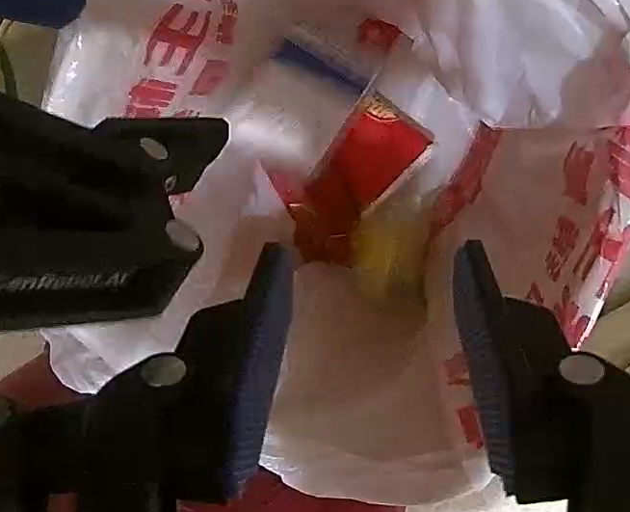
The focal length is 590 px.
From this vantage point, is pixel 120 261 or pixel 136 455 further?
pixel 120 261

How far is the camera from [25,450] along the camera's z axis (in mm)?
75

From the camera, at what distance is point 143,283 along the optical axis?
0.106m

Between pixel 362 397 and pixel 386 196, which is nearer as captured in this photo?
pixel 362 397

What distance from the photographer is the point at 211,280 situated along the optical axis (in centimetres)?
29.4

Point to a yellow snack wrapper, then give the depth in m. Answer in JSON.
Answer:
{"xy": [391, 243], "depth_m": 0.382}

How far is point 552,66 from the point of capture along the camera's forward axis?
0.763 feet

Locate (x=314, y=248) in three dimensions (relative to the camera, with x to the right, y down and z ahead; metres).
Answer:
(0.000, -0.005, 0.388)

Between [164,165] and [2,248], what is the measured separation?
0.179 ft

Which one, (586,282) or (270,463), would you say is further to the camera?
(270,463)

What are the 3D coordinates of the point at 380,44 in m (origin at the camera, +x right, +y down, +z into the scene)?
(0.041, -0.133, 0.358)

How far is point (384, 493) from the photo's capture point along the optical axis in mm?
219

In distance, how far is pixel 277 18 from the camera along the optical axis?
32.0 centimetres

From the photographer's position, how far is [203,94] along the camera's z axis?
0.306m

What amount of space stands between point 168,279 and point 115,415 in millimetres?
35

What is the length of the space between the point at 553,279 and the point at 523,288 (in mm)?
30

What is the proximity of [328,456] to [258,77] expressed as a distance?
215mm

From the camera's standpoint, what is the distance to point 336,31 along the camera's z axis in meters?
0.353
